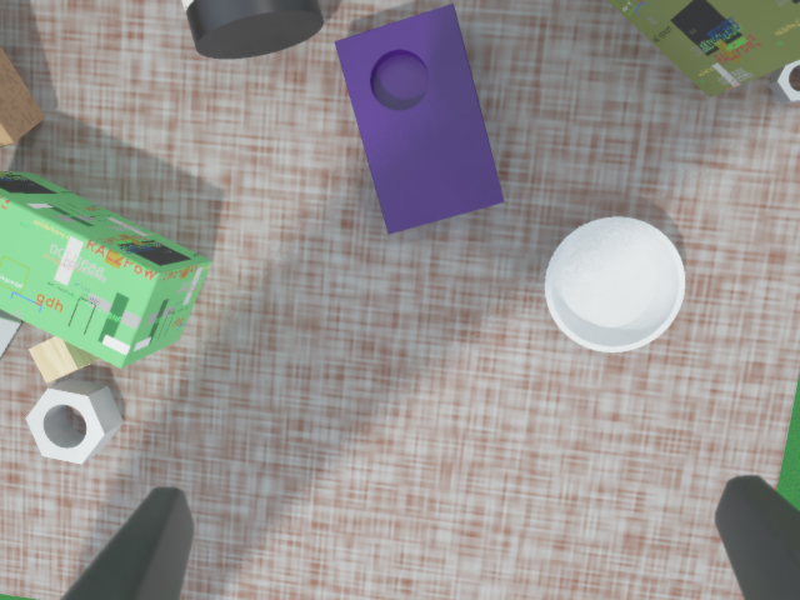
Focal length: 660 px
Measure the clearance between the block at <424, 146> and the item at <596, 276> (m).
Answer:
0.034m
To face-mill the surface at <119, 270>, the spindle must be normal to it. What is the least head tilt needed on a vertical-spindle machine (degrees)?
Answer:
0°
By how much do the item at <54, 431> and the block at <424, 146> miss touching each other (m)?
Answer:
0.181m
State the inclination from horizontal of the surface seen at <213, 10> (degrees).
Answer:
21°
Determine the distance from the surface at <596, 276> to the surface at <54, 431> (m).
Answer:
0.301m
